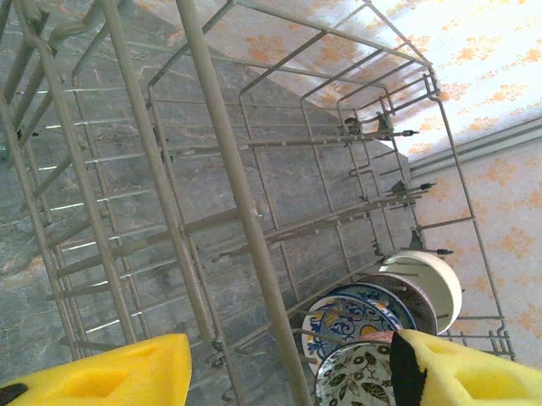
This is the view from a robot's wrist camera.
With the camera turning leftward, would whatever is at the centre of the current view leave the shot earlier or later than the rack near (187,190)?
earlier
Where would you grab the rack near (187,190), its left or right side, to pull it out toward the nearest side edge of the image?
left
